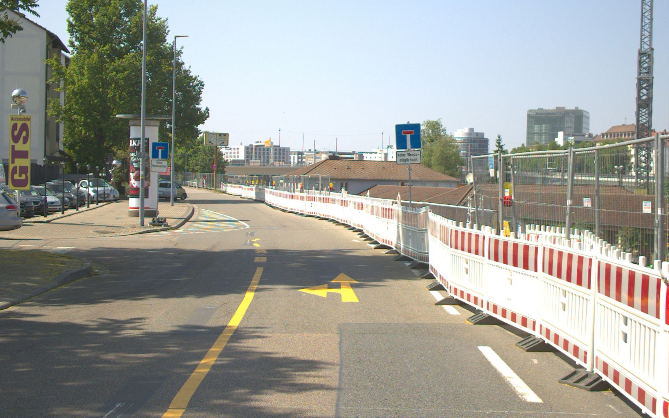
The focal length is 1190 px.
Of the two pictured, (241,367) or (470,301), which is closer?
(241,367)

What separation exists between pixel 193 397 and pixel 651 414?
3278 mm

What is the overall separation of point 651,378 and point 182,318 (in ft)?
25.4

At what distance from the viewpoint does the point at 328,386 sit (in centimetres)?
927

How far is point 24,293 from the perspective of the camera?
1718 centimetres

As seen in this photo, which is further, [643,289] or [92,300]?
[92,300]

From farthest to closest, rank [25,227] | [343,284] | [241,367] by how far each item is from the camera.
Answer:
[25,227] > [343,284] > [241,367]

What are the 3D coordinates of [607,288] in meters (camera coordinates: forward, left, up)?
(9.32, -2.15, -0.65)

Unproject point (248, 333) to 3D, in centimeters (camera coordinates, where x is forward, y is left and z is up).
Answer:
(1291, 90, -138)

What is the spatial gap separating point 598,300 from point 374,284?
952 cm

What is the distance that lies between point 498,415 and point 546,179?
20.9ft

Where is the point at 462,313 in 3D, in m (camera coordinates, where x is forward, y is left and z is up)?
(14.92, -1.63, -1.35)

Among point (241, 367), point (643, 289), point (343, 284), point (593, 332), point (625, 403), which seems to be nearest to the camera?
point (643, 289)

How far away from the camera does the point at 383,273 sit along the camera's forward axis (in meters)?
20.8

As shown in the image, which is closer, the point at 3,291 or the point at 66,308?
the point at 66,308

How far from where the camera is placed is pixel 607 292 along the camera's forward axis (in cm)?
931

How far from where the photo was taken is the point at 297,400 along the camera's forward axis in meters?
8.60

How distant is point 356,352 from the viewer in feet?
37.0

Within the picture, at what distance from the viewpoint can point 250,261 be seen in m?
24.2

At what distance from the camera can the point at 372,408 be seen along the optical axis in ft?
27.5

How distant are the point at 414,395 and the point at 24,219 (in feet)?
89.6

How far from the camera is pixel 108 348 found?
38.3ft

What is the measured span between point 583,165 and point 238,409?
5.69 m
